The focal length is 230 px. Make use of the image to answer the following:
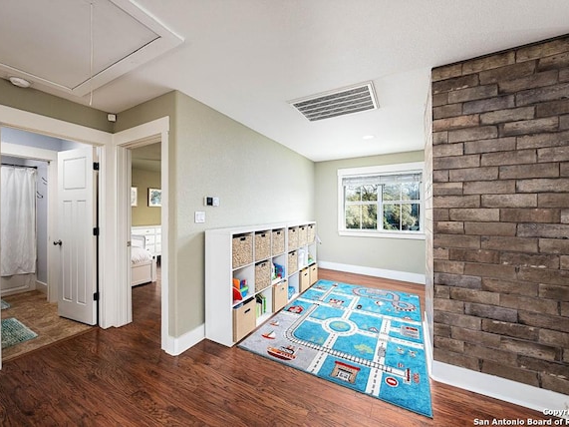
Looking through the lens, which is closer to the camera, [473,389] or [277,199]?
[473,389]

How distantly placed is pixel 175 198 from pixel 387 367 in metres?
2.37

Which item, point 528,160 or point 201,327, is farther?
point 201,327

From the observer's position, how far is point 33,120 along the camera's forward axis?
83.5 inches

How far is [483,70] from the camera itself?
1.67 meters

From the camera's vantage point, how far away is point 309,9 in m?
1.31

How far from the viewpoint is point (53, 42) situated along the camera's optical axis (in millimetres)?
1581

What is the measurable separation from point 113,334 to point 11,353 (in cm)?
74

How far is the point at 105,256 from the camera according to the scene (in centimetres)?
262

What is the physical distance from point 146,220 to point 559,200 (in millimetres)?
7087

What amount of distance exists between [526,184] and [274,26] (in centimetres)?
196

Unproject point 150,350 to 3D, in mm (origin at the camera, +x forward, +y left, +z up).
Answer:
(2236, 1264, -1301)

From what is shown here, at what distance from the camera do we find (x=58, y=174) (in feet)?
9.85

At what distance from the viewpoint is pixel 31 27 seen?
1.45 meters

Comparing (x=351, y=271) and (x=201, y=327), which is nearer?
(x=201, y=327)

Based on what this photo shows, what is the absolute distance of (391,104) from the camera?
245 centimetres

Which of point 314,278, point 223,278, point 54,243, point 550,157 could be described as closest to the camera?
point 550,157

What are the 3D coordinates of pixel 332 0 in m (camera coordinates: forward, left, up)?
(1.25, -0.26, 1.15)

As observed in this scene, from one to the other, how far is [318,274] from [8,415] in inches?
160

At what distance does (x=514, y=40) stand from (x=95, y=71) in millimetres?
3065

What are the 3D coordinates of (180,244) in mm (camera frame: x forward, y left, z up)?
(2213, 973, -296)

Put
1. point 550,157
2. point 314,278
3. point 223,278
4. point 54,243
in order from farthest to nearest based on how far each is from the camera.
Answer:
1. point 314,278
2. point 54,243
3. point 223,278
4. point 550,157

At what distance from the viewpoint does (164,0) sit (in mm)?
1266
